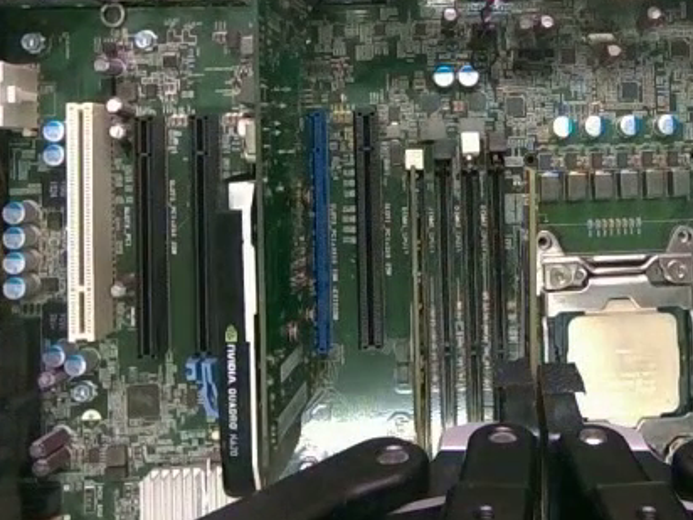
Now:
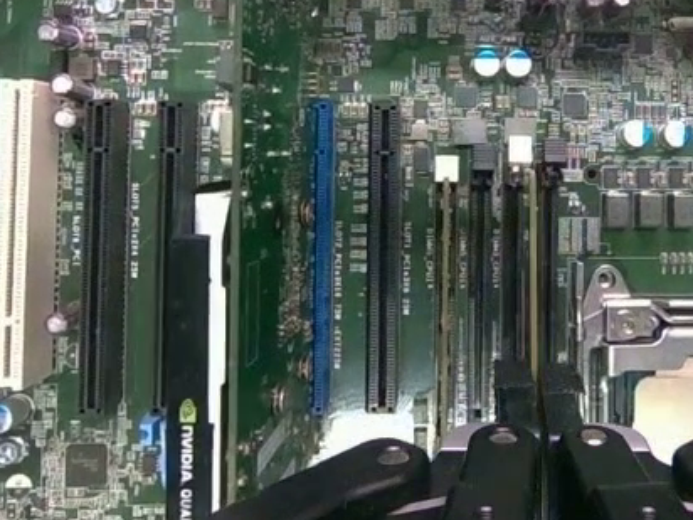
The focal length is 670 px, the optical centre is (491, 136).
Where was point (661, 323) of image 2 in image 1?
[588, 274]
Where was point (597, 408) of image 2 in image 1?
[541, 342]
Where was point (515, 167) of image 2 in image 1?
[468, 156]
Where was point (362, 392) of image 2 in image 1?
[356, 335]
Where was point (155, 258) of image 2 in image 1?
[191, 238]
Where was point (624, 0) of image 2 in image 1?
[549, 23]
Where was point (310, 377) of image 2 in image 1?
[315, 323]
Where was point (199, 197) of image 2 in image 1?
[231, 185]
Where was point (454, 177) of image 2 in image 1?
[420, 165]
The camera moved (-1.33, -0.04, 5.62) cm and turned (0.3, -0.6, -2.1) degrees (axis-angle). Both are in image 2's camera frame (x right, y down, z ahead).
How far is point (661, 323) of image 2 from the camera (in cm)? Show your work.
In image 1: (588, 274)
Lens distortion: small
Without the rotation = (588, 274) rotated by (-0.3, 0.6, 2.1) degrees = (590, 281)
Disparity in x = 590 - 661 = -71 px
Pixels from centre = 590 - 491 = 99 px
Depth = (focal length * move right - pixels from centre * move ahead) / disparity = (670 * (-1.33) - 99 * 5.62) / (-71) = (-891.1 - 556.38) / (-71) = -1447.48 / (-71) = 20.4 cm
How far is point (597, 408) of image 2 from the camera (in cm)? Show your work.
In image 1: (541, 342)
Lens distortion: small
Without the rotation = (541, 342) rotated by (-0.3, 0.6, 2.1) degrees = (540, 348)
Disparity in y = 348 - 408 = -60 px
Pixels from centre = 348 - 136 = 212 px
Depth = (focal length * move down - pixels from centre * move ahead) / disparity = (670 * (-0.04) - 212 * 5.62) / (-60) = (-26.8 - 1191.44) / (-60) = -1218.24 / (-60) = 20.3 cm
